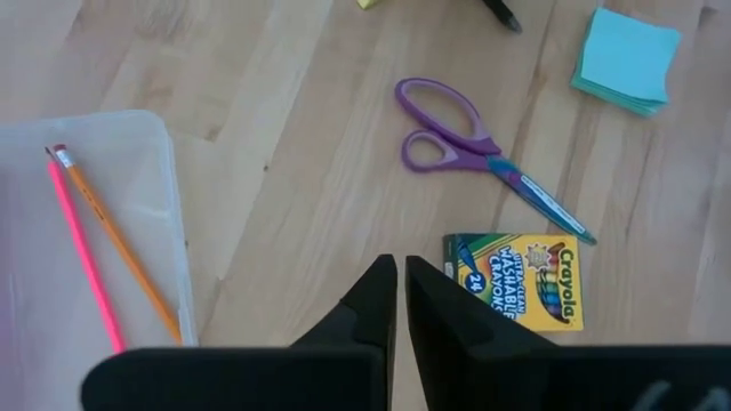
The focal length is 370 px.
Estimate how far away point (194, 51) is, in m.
0.301
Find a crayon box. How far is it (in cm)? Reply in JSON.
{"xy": [516, 268], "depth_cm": 27.5}
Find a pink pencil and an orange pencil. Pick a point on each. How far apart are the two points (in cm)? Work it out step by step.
Pink pencil: at (54, 169), depth ≈ 27.3 cm
Orange pencil: at (82, 184), depth ≈ 27.2 cm
Gap in the image plane ≈ 2.5 cm
Depth gap = 27.3 - 27.2 = 0.1 cm
Straight-line distance = √(gap in the image plane² + depth gap²) = √(2.5² + 0.1²) = 2.5 cm
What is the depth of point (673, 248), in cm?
31.7
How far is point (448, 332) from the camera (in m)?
0.067
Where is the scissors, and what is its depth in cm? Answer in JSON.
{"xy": [471, 152], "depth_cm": 30.3}
